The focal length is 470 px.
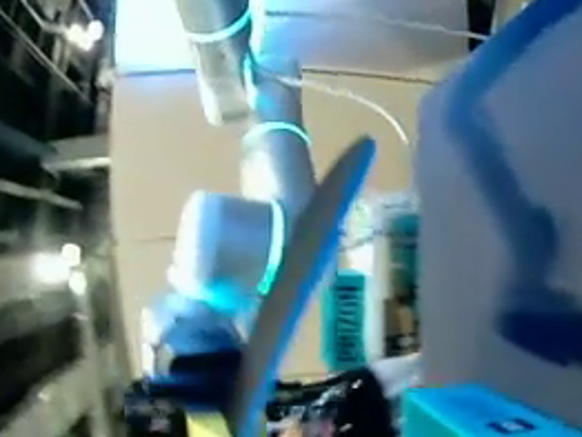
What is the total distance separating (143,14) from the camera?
192.8cm

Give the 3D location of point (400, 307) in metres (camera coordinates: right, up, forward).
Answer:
(0.460, -0.373, 1.908)

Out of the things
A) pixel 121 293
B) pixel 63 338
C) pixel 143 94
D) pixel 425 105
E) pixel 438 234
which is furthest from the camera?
pixel 63 338

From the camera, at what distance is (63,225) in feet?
20.588

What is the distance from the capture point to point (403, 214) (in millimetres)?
2023

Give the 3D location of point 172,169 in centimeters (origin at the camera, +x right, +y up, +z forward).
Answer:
(-58.5, 25.2, 224.2)

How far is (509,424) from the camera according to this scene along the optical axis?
0.514m

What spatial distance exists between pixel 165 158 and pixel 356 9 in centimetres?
118.9

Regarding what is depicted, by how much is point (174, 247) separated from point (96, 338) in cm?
500.6

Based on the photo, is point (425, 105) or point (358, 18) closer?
point (425, 105)

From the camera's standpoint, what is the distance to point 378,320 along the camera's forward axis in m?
1.836

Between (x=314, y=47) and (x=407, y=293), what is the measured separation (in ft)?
4.204

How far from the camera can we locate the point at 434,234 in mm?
998

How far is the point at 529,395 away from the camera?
1.909 feet

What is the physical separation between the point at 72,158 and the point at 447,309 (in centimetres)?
606.8

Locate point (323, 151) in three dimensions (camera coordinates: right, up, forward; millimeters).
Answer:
(144, 321, 2266)

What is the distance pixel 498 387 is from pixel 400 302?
1.287 m

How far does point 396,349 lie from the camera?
6.150 feet

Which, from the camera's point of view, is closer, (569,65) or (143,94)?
(569,65)

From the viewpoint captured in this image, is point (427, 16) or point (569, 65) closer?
point (569, 65)

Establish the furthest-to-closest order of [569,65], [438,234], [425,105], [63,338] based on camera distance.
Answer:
[63,338]
[425,105]
[438,234]
[569,65]

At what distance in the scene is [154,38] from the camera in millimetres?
2028

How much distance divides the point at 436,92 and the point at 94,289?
6435 mm
